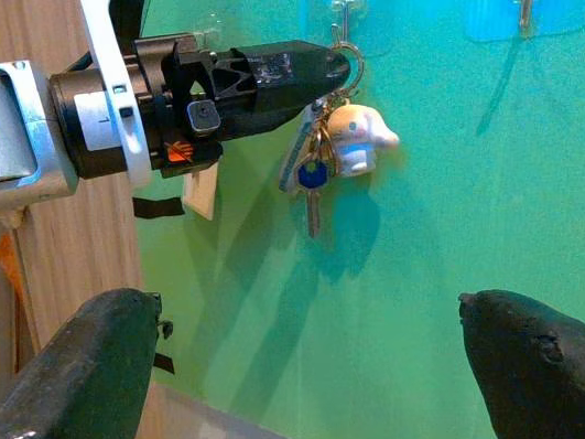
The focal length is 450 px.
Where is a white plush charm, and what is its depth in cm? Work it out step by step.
Pixel: (358, 131)
Endpoints: (356, 105), (372, 170)
Size in pixels = sqrt((372 - 356)^2 + (170 - 105)^2) = 67 px
Actual size ≈ 3.6 cm
Depth = focal length * actual size / size in pixels = 450 * 3.6 / 67 = 24.2 cm
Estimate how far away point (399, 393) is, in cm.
29.5
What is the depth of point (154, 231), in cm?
38.7
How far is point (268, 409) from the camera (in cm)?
36.8
